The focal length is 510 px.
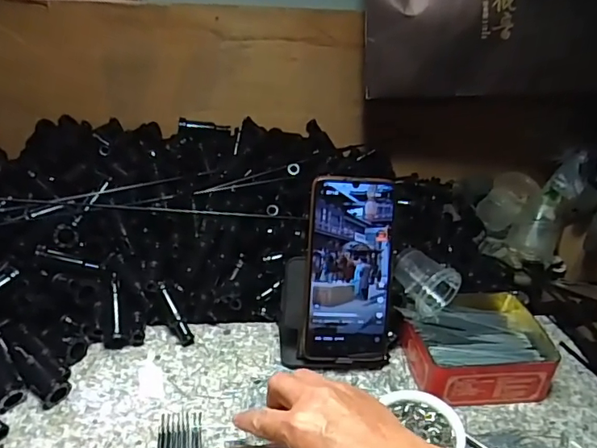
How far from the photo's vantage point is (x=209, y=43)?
632mm

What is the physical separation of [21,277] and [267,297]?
248 mm

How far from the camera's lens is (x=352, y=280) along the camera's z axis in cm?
47.0

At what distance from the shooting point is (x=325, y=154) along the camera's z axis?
66.1 cm

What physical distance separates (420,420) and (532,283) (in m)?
0.302

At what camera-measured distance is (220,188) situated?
1.913 ft

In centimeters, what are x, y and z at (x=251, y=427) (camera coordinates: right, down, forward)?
(-3.4, 14.6, 36.9)

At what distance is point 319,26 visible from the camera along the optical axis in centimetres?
64.1

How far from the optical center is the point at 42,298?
50.2cm

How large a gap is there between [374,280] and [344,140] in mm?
287

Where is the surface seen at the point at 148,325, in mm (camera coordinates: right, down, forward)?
(-154, 104, 528)

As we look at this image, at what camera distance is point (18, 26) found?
603mm

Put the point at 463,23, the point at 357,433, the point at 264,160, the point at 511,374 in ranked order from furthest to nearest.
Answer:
the point at 264,160 → the point at 463,23 → the point at 511,374 → the point at 357,433

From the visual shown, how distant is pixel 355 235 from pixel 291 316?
3.73 inches

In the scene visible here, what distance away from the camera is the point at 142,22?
613mm

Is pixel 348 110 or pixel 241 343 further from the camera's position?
pixel 348 110

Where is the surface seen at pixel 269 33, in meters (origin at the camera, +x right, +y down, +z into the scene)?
(-0.036, -0.236, 0.636)

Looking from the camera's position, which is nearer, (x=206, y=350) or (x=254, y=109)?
(x=206, y=350)

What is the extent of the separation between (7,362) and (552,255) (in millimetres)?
627

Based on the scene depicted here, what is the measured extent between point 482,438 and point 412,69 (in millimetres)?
383

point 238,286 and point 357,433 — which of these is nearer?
point 357,433

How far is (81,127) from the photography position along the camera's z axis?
61.3cm

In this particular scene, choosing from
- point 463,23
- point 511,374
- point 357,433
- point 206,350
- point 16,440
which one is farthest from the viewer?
point 463,23
